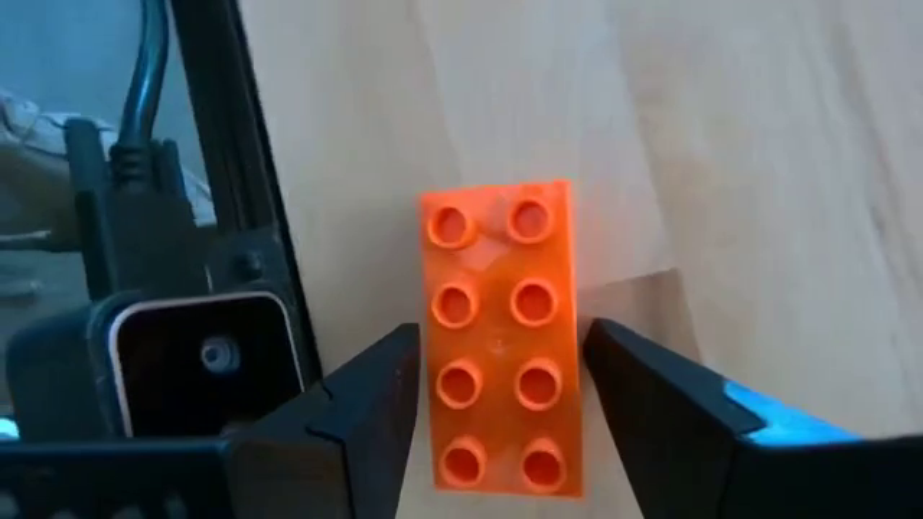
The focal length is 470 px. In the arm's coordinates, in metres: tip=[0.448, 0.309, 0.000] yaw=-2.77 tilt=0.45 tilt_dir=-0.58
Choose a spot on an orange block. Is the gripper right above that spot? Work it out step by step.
Orange block: at (495, 228)
Going straight down, the gripper lands at: (514, 340)
Error right in the picture ≈ 0.000 m
Error up in the picture ≈ 0.025 m
Picture right, in the arm's axes = (cos(yaw), sin(yaw)) = (cos(-2.77), sin(-2.77)) = (-0.932, -0.363)
Picture up, in the arm's axes = (-sin(yaw), cos(yaw)) = (0.363, -0.932)
Move = error right · picture right + error up · picture up = 0.000 · (-0.932, -0.363) + 0.025 · (0.363, -0.932) = (0.009, -0.023) m
Target = tip + move = (0.448, 0.309) + (0.009, -0.023) = (0.457, 0.286) m
Distance to move = √(0.009² + (-0.023)²) = 0.025 m
Lined up (within 0.02 m)? 0.025 ≥ 0.02, so no
